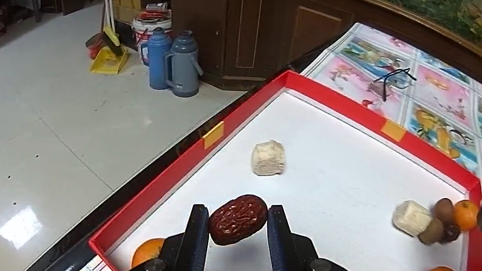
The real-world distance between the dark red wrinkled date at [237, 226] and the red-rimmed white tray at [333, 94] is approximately 21.5 cm.
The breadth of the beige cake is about 2.7 cm.
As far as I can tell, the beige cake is 21.0 cm from the camera.
